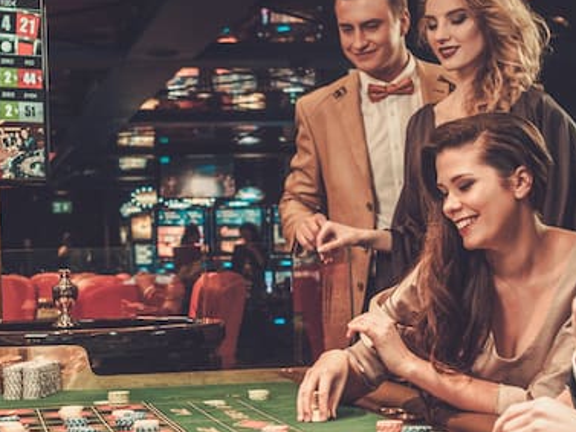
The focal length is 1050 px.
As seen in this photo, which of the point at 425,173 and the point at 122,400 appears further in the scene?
the point at 425,173

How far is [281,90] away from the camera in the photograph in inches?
495

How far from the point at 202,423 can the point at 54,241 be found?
22.0 metres

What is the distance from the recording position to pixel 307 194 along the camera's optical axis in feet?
14.1

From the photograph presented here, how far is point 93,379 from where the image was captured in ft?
10.8

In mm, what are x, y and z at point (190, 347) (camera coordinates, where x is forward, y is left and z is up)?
(4921, 463, -622)

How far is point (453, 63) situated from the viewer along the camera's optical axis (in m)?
3.49

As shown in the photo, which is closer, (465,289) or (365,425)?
(365,425)

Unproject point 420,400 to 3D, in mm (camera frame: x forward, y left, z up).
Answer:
(2846, -362, -504)

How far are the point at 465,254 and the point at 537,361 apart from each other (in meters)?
0.39

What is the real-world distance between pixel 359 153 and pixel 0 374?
1.67 meters

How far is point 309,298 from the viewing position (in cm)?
553

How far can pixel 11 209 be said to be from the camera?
22987 mm

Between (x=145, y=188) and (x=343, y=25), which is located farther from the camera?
(x=145, y=188)

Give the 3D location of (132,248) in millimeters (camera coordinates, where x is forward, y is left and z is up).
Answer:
(22465, 3355, -692)

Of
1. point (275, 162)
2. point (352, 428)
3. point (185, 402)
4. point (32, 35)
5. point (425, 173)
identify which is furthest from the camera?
point (275, 162)

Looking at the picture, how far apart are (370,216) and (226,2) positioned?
12.1 ft

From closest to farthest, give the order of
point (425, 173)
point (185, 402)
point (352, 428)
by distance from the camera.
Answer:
point (352, 428)
point (185, 402)
point (425, 173)

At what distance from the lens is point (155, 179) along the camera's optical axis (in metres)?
22.4

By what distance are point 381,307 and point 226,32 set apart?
20.7 feet

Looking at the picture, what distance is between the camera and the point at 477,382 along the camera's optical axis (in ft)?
8.72

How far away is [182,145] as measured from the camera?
18.3 metres

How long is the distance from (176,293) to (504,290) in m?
7.21
